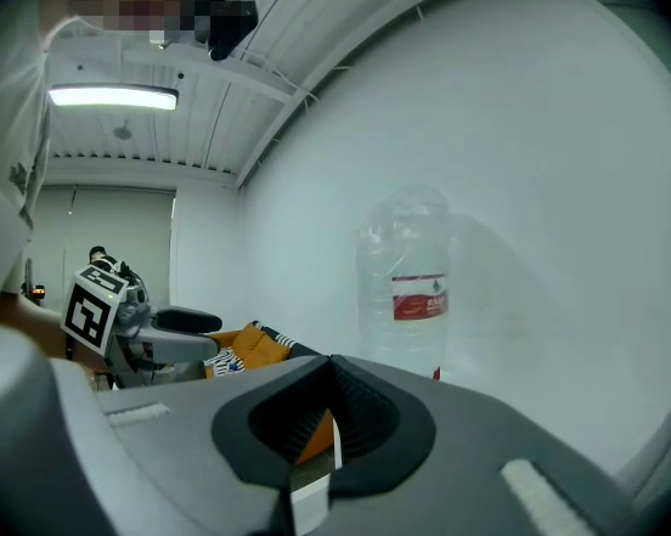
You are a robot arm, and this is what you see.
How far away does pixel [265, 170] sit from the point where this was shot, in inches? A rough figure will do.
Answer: The camera is 78 in from pixel [265, 170].
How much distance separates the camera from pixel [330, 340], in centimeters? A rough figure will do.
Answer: The camera is 110 cm from pixel [330, 340].
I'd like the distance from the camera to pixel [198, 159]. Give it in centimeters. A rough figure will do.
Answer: Around 201 cm.
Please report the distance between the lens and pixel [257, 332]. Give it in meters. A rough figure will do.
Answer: It's roughly 1.77 m from the lens.
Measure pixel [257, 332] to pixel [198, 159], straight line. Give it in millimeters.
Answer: It comes to 2487 mm.
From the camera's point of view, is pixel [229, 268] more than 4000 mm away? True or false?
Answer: false
